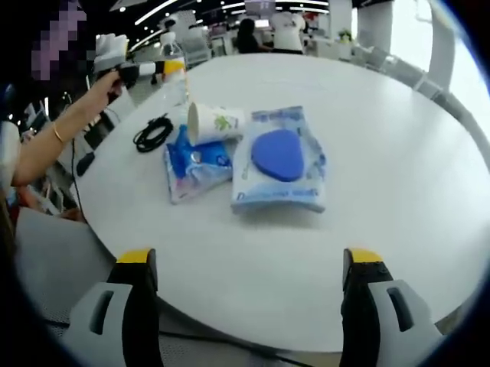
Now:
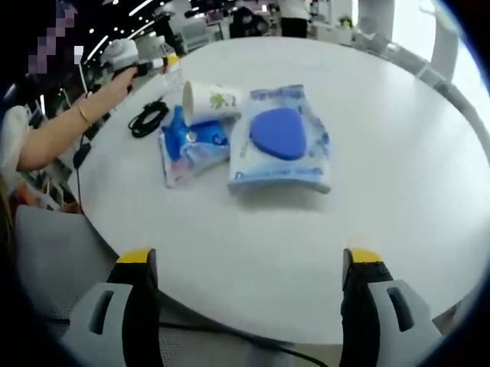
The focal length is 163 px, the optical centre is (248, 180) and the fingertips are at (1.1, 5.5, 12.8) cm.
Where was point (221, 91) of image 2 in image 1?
[225, 113]
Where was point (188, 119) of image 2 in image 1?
[193, 140]
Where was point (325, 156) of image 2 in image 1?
[321, 177]
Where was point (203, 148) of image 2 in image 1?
[207, 169]
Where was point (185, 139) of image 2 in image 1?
[190, 159]
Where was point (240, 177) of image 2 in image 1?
[242, 198]
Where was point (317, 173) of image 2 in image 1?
[313, 194]
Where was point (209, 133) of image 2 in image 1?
[213, 153]
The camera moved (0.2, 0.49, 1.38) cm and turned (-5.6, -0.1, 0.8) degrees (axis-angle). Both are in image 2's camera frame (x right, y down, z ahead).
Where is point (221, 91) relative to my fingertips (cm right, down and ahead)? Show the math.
Same point in image 1: (225, 113)
Lens distortion: too large to triangulate
Estimated depth ≈ 20.6 cm
Right of the camera ≈ -3.8 cm
Down from the camera ≈ -12.9 cm
From the fingertips = (right, down, depth) - fingertips = (-3.8, -12.9, 20.6) - (1.1, 5.5, 12.8) = (-4.9, -18.4, 7.8) cm
Between the fingers? no
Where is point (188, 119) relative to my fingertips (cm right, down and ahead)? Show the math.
Same point in image 1: (193, 140)
Lens distortion: small
Corrected for the turn = (193, 140) rotated by (5.6, 0.1, -0.8) degrees = (191, 123)
Disparity in y = 123 - 119 = 4 px, too small to triangulate
Estimated depth ≈ 21.1 cm
Right of the camera ≈ -8.5 cm
Down from the camera ≈ -8.8 cm
From the fingertips = (right, down, depth) - fingertips = (-8.5, -8.8, 21.1) - (1.1, 5.5, 12.8) = (-9.6, -14.3, 8.3) cm
Between the fingers? no
